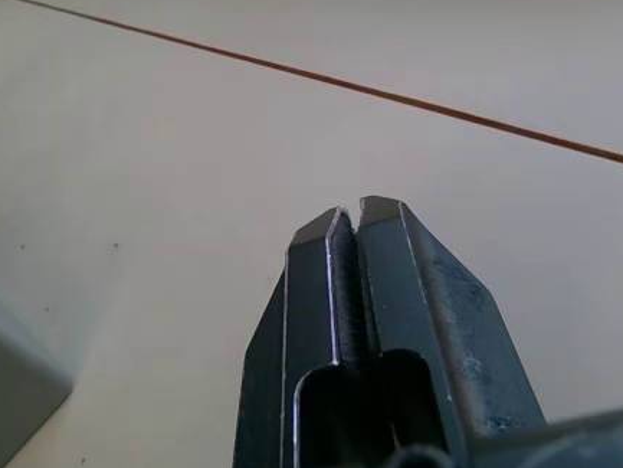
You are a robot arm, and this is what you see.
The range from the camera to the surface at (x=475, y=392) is 5.7 cm.
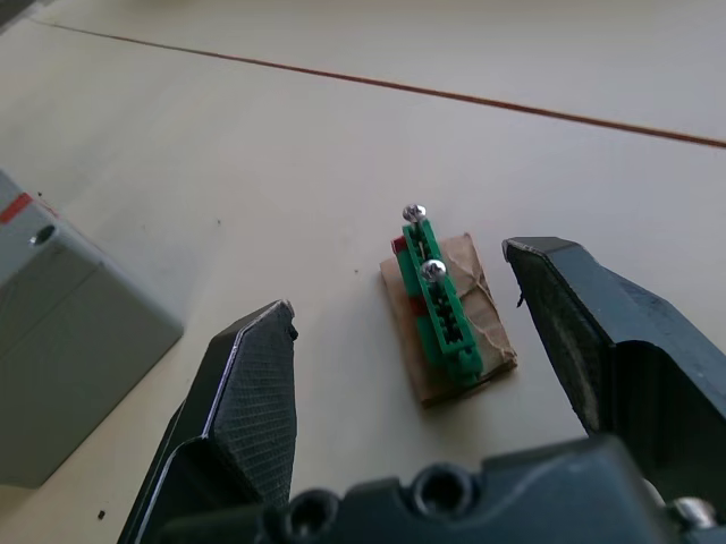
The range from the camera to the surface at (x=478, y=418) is 11.5 cm.
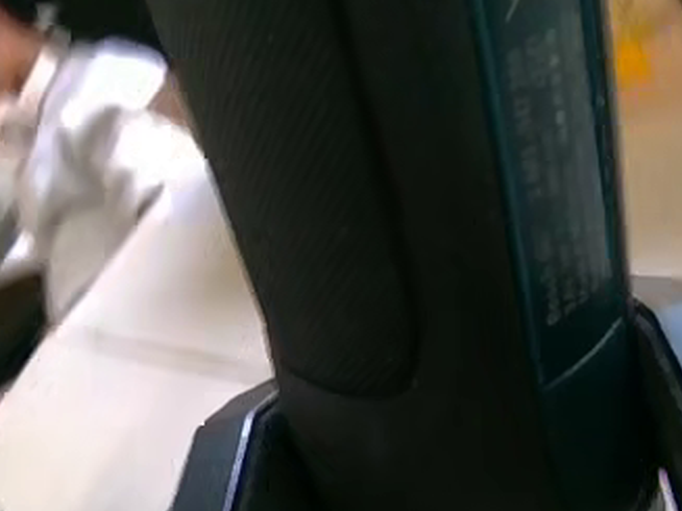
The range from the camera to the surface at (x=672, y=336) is 6.9 cm.
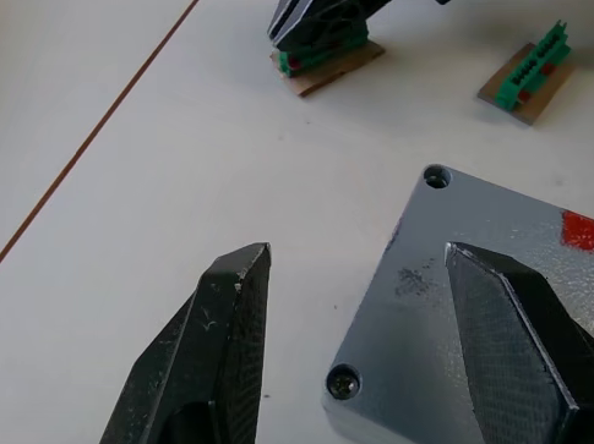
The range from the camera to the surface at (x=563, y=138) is 20.2 cm.
